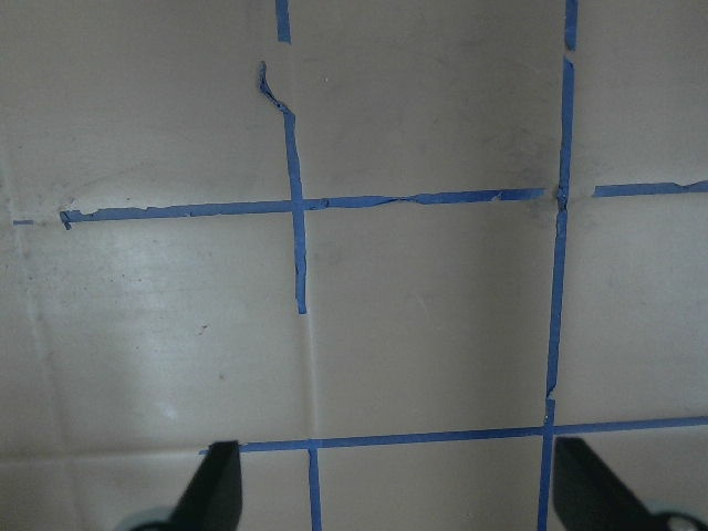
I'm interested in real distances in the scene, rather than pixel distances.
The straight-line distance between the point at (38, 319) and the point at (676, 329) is 60.1 centimetres.
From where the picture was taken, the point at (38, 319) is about 47.1 centimetres away.
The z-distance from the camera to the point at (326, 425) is 50.7 centimetres.
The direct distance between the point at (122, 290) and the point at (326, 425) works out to 23.1 centimetres.
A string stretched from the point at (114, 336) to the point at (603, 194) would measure 46.4 centimetres.
